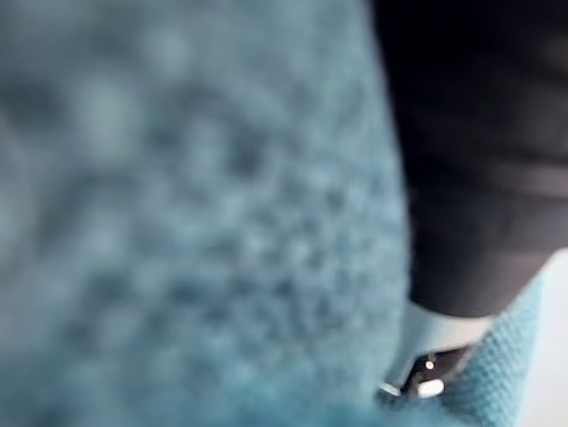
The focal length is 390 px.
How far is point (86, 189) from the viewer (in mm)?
74

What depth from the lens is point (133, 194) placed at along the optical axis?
0.257ft

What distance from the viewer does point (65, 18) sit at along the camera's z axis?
73mm

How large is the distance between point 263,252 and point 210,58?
0.05 m

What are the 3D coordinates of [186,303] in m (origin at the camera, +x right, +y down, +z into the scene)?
(-0.019, 0.018, 0.081)

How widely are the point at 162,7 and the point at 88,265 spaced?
0.162 feet

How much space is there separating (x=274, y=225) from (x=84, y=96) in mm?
53

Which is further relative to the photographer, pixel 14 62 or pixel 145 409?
pixel 14 62

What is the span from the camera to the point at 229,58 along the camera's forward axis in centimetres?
9.0

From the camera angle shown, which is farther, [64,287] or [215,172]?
[215,172]

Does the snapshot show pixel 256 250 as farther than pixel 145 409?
Yes

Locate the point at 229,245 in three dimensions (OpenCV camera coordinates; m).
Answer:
(-0.012, 0.007, 0.092)

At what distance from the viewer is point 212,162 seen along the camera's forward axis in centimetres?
9.1

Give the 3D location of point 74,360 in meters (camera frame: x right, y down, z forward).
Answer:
(-0.033, 0.023, 0.066)

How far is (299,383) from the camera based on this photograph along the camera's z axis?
0.08m

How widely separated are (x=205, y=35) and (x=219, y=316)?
5.8 centimetres

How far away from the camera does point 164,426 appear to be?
63 millimetres

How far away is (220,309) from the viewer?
0.09m

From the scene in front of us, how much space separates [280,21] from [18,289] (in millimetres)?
75

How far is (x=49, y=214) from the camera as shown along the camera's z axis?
0.07m

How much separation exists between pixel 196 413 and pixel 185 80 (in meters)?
0.06
